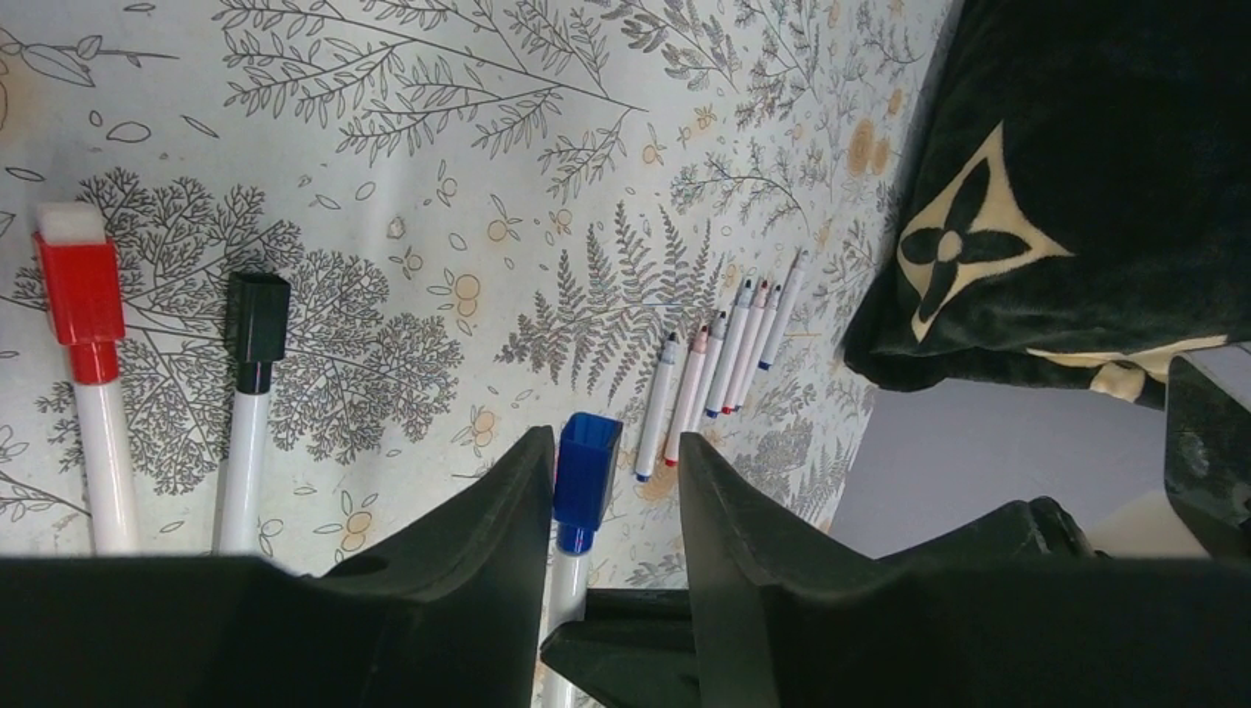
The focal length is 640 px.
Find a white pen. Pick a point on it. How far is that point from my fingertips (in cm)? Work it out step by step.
Where the fingertips would meet: at (619, 441), depth: about 14.9 cm
White pen: at (649, 438), depth: about 36.0 cm
Ahead = object depth - fingertip depth = 36.0 - 14.9 = 21.1 cm
Right of the fingertips: about 1.4 cm
Down from the fingertips: about 2.5 cm
Straight-line distance = sqrt(ahead^2 + right^2 + down^2) = sqrt(21.1^2 + 1.4^2 + 2.5^2) = 21.3 cm
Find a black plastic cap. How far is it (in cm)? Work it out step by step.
Position in the image: (258, 291)
Edges: (253, 393), (260, 274)
Apparent size = sqrt((260 - 253)^2 + (393 - 274)^2) = 119 px
Real size: about 3.5 cm
Distance = focal length * real size / apparent size = 640 * 3.5 / 119 = 18.8 cm
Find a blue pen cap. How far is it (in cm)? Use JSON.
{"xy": [592, 431], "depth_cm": 13.9}
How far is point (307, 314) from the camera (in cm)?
19.5
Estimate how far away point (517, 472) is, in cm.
11.0
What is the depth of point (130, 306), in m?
0.160
